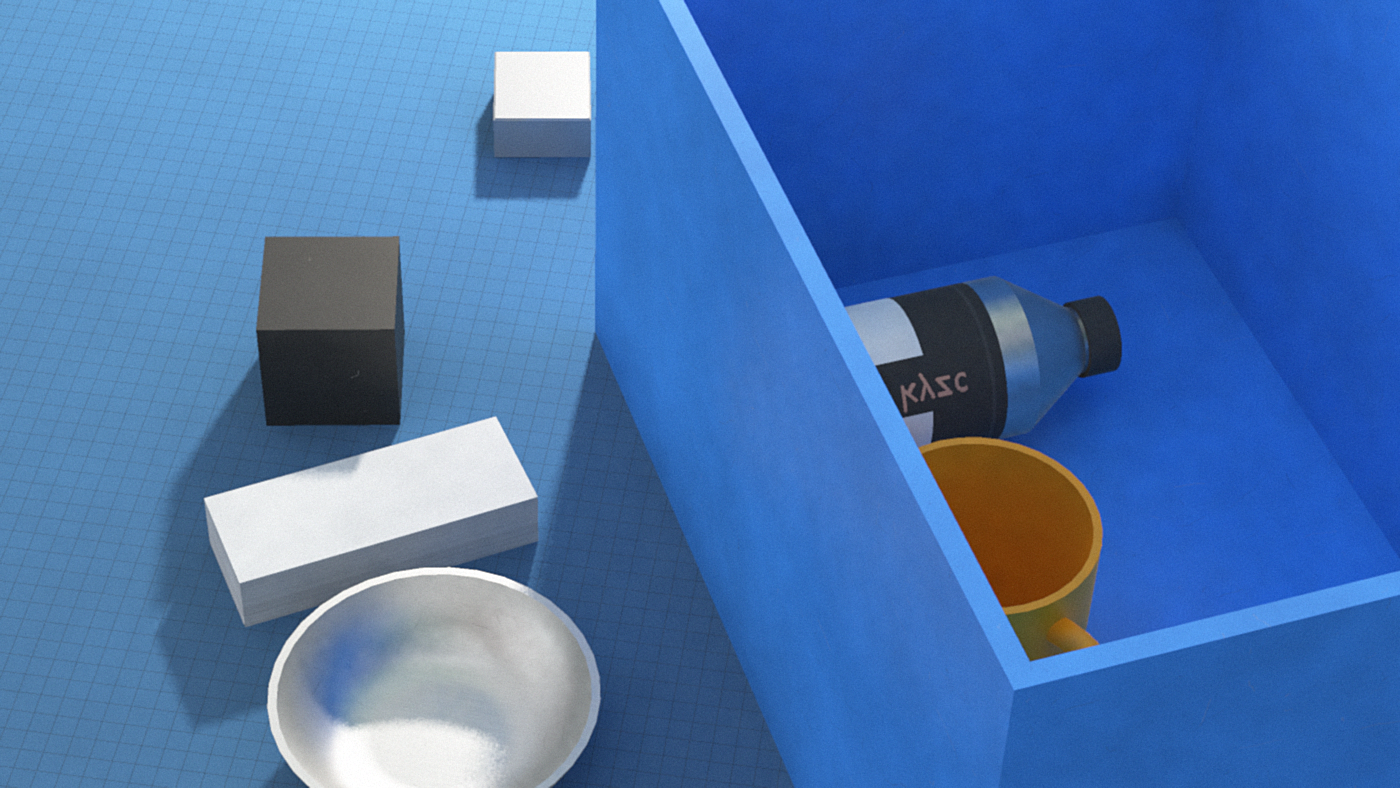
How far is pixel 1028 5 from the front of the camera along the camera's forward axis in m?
1.148

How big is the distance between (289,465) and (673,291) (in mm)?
181

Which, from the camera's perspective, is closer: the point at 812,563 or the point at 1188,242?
the point at 812,563

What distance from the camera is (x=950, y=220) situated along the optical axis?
1.217m

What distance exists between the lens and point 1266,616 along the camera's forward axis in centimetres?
82.0

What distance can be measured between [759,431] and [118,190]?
385 mm

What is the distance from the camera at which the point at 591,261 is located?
1235 mm

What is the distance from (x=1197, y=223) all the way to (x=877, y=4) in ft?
0.647

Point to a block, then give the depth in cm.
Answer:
[371,519], 109.9 cm

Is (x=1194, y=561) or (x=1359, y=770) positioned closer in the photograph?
(x=1359, y=770)

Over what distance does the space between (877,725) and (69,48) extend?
1.879 feet

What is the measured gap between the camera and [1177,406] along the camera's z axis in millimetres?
1182

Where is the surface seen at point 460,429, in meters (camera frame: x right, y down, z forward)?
(-0.090, 0.013, 1.132)

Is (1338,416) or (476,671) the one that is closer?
(476,671)

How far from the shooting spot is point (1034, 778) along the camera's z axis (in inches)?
32.75

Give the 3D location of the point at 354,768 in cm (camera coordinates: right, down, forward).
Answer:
(-12.0, 13.0, 104.4)

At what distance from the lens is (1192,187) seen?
1.238 metres

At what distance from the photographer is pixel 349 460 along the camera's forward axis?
1.119 meters
